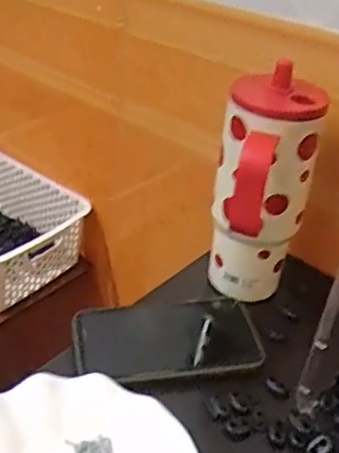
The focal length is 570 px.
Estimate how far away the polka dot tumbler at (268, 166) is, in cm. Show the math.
Edges: (287, 60), (234, 299)
Real size: about 22.8 cm
Size in pixels = sqrt((287 - 234)^2 + (299 - 60)^2) = 245 px
Depth = focal length * real size / size in pixels = 570 * 22.8 / 245 = 53.0 cm
